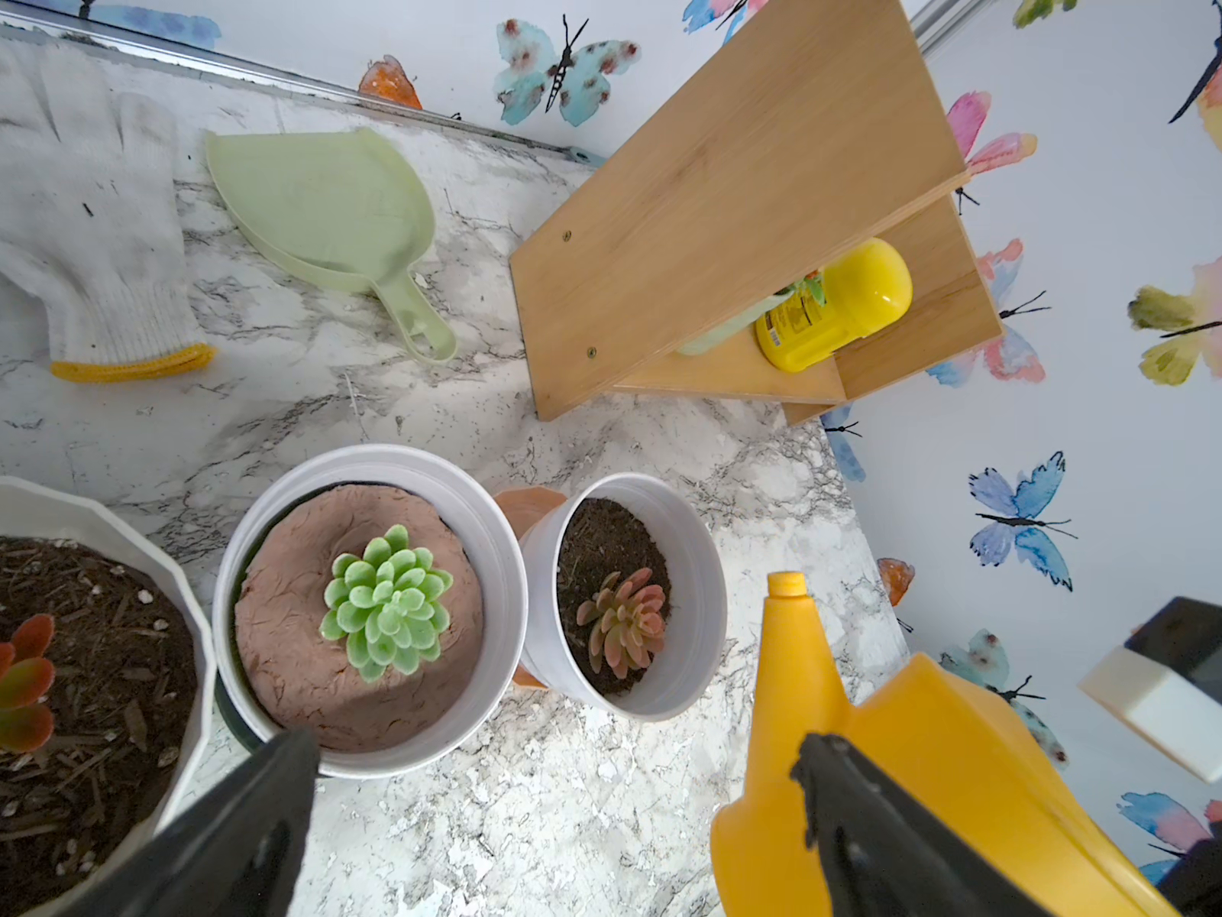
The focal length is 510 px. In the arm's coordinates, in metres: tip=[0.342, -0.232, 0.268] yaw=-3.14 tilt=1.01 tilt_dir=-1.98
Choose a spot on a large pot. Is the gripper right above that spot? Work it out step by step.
Large pot: pixel (33, 507)
Spot straight below the gripper: (350, 731)
Error right in the picture ~ -0.119 m
Error up in the picture ~ 0.066 m
Picture right, in the arm's axes = (cos(yaw), sin(yaw)) = (cos(-3.14), sin(-3.14)) = (-1.000, -0.002)
Picture up, in the arm's axes = (-sin(yaw), cos(yaw)) = (0.002, -1.000)
Move = error right * picture right + error up * picture up = -0.119 * (-1.000, -0.002) + 0.066 * (0.002, -1.000) = (0.119, -0.066) m
New position = tip + move = (0.342, -0.232) + (0.119, -0.066) = (0.461, -0.298) m
Length of the move = sqrt(0.119**2 + (-0.066)**2) = 0.136 m
Lined up (within 0.02 m)? 0.136 >= 0.02, so no
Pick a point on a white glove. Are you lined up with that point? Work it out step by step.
White glove: pixel (63, 192)
Spot straight below the gripper: (350, 731)
Error right in the picture ~ -0.181 m
Error up in the picture ~ 0.257 m
Picture right, in the arm's axes = (cos(yaw), sin(yaw)) = (cos(-3.14), sin(-3.14)) = (-1.000, -0.002)
Picture up, in the arm's axes = (-sin(yaw), cos(yaw)) = (0.002, -1.000)
Move = error right * picture right + error up * picture up = -0.181 * (-1.000, -0.002) + 0.257 * (0.002, -1.000) = (0.182, -0.257) m
New position = tip + move = (0.342, -0.232) + (0.182, -0.257) = (0.524, -0.489) m
Length of the move = sqrt(0.182**2 + (-0.257)**2) = 0.315 m
Lined up (within 0.02 m)? 0.315 >= 0.02, so no
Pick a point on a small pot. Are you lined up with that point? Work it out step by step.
Small pot: pixel (680, 673)
Spot straight below the gripper: (350, 731)
Error right in the picture ~ 0.187 m
Error up in the picture ~ 0.027 m
Picture right, in the arm's axes = (cos(yaw), sin(yaw)) = (cos(-3.14), sin(-3.14)) = (-1.000, -0.002)
Picture up, in the arm's axes = (-sin(yaw), cos(yaw)) = (0.002, -1.000)
Move = error right * picture right + error up * picture up = 0.187 * (-1.000, -0.002) + 0.027 * (0.002, -1.000) = (-0.187, -0.027) m
New position = tip + move = (0.342, -0.232) + (-0.187, -0.027) = (0.155, -0.259) m
Length of the move = sqrt((-0.187)**2 + (-0.027)**2) = 0.189 m
Lined up (within 0.02 m)? 0.189 >= 0.02, so no
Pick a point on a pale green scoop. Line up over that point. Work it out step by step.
Pale green scoop: pixel (328, 205)
Spot straight below the gripper: (350, 731)
Error right in the picture ~ -0.052 m
Error up in the picture ~ 0.331 m
Picture right, in the arm's axes = (cos(yaw), sin(yaw)) = (cos(-3.14), sin(-3.14)) = (-1.000, -0.002)
Picture up, in the arm's axes = (-sin(yaw), cos(yaw)) = (0.002, -1.000)
Move = error right * picture right + error up * picture up = -0.052 * (-1.000, -0.002) + 0.331 * (0.002, -1.000) = (0.053, -0.331) m
New position = tip + move = (0.342, -0.232) + (0.053, -0.331) = (0.395, -0.563) m
Length of the move = sqrt(0.053**2 + (-0.331)**2) = 0.335 m
Lined up before the move (within 0.02 m)? 0.335 >= 0.02, so no
